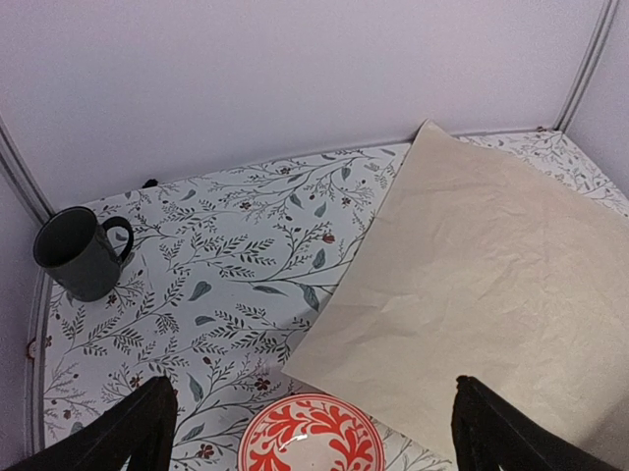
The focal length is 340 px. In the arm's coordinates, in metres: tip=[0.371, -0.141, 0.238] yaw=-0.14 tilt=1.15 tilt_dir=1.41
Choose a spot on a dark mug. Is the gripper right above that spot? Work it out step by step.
Dark mug: at (84, 274)
Spot straight below the gripper: (301, 445)
Offset right in the image ≈ -0.247 m
Offset up in the image ≈ 0.143 m
Image right, in the arm's axes = (cos(yaw), sin(yaw)) = (cos(-0.14), sin(-0.14)) = (0.990, -0.140)
Image up, in the arm's axes = (-sin(yaw), cos(yaw)) = (0.140, 0.990)
Move = offset right * image right + offset up * image up = -0.247 * (0.990, -0.140) + 0.143 * (0.140, 0.990) = (-0.225, 0.176) m
New position = tip + move = (0.371, -0.141) + (-0.225, 0.176) = (0.146, 0.035) m
Distance to move = sqrt((-0.225)^2 + 0.176^2) = 0.286 m
Lined up (within 0.02 m)? 0.286 >= 0.02, so no
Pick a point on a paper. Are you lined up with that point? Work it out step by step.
Paper: at (487, 274)
Spot straight below the gripper: (301, 445)
Offset right in the image ≈ 0.241 m
Offset up in the image ≈ 0.195 m
Image right, in the arm's axes = (cos(yaw), sin(yaw)) = (cos(-0.14), sin(-0.14)) = (0.990, -0.140)
Image up, in the arm's axes = (-sin(yaw), cos(yaw)) = (0.140, 0.990)
Move = offset right * image right + offset up * image up = 0.241 * (0.990, -0.140) + 0.195 * (0.140, 0.990) = (0.266, 0.159) m
New position = tip + move = (0.371, -0.141) + (0.266, 0.159) = (0.637, 0.018) m
Distance to move = sqrt(0.266^2 + 0.159^2) = 0.310 m
Lined up (within 0.02 m)? 0.310 >= 0.02, so no
